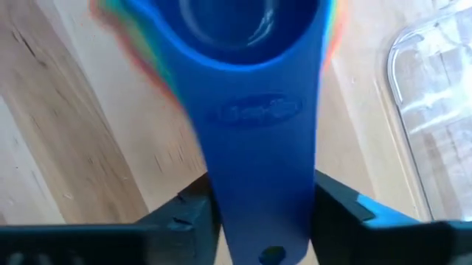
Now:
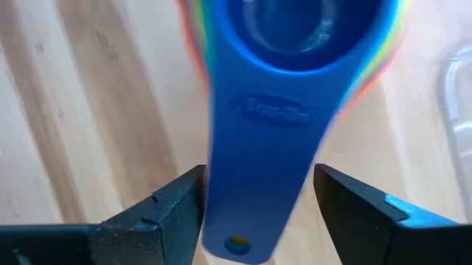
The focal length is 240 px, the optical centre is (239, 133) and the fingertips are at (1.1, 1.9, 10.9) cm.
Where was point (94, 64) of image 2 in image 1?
[17, 75]
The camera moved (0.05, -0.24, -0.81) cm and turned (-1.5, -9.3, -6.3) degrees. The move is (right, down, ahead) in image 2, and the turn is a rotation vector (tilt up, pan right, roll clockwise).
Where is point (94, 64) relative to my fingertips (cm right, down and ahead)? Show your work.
In image 1: (17, 75)
Lens distortion: small
Without the rotation = (17, 75) rotated by (1.5, 9.3, 6.3) degrees = (86, 56)
Shift in x = 86 - 94 = -8 px, too small to triangulate
Depth ≈ 14.9 cm
Right of the camera ≈ -9.2 cm
Down from the camera ≈ -4.4 cm
From the fingertips = (right, down, depth) - fingertips = (-9.2, -4.4, 14.9) - (1.1, 1.9, 10.9) = (-10.3, -6.3, 4.0) cm
Between the fingers? no
